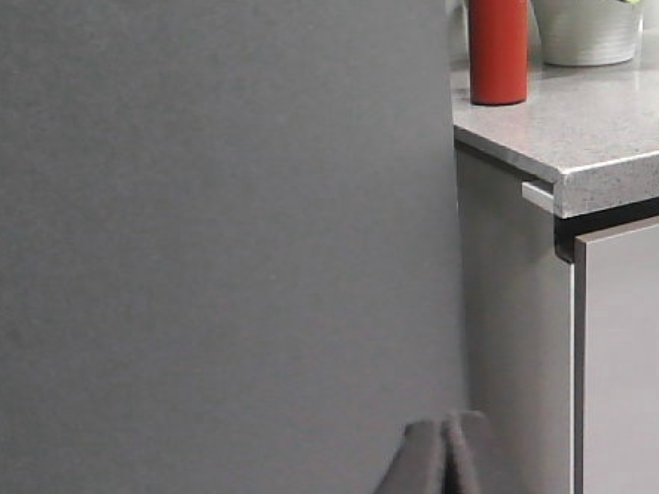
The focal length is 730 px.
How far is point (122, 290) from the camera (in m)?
0.517
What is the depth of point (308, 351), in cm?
61.4
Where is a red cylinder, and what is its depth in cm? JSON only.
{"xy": [497, 6], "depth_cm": 84.3}
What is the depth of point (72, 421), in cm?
52.3
